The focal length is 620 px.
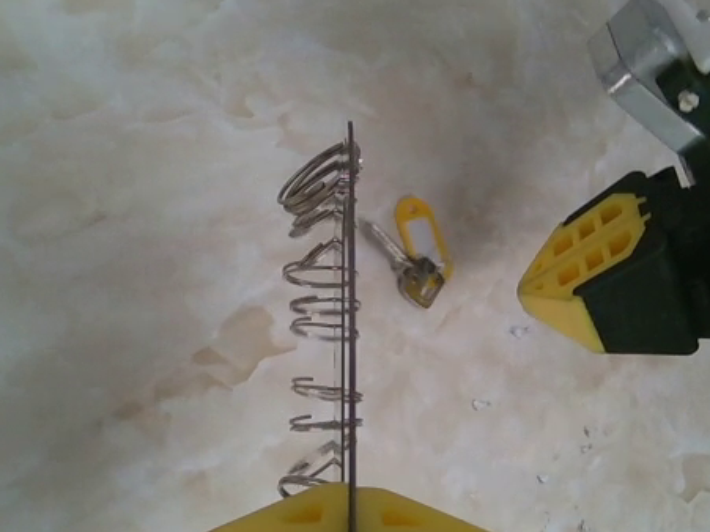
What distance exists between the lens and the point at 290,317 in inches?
10.81

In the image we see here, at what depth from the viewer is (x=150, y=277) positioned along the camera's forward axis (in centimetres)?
24.8

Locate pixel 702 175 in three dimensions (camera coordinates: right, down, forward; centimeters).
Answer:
(12.7, -3.3, 22.7)

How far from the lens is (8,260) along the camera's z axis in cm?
22.3

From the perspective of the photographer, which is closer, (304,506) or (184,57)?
(304,506)

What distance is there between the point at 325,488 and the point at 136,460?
0.164m

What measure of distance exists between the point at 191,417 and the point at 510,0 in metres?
0.345

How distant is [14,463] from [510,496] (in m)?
0.226

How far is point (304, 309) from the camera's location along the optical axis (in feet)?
0.916

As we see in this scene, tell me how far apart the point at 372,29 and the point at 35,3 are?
17.1 centimetres

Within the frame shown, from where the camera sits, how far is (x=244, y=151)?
287 mm

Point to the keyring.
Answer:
[421, 280]

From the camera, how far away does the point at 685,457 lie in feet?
1.268

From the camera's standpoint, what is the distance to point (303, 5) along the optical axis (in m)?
0.328

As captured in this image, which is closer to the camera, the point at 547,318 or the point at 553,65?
the point at 547,318

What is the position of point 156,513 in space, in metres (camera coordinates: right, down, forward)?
(-0.074, 0.092, 0.224)

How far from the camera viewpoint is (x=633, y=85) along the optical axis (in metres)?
0.188

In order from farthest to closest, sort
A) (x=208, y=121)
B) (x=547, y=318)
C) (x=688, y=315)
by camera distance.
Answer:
(x=208, y=121)
(x=547, y=318)
(x=688, y=315)
